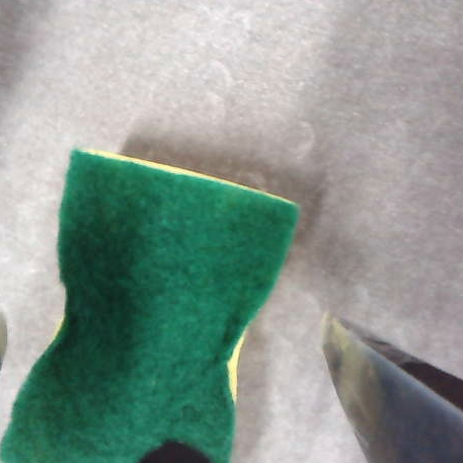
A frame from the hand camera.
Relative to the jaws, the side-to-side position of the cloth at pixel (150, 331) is 5 mm left.
